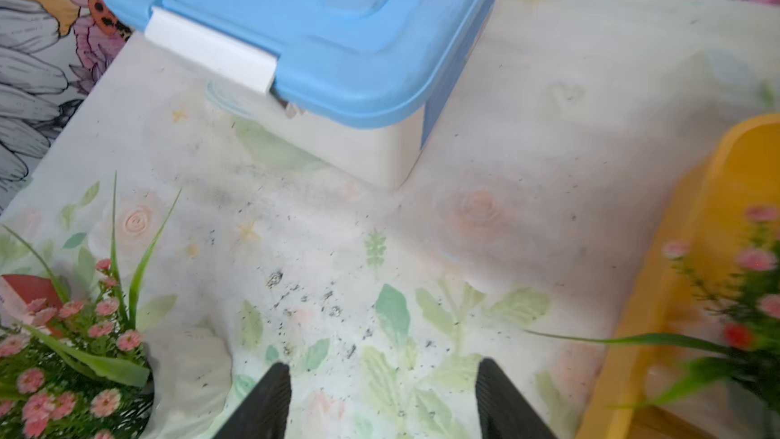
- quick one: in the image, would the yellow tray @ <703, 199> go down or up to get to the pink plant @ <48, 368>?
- Down
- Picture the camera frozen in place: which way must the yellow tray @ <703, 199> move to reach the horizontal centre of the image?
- Left
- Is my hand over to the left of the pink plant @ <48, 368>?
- No
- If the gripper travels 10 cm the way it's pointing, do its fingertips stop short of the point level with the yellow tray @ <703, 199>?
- Yes
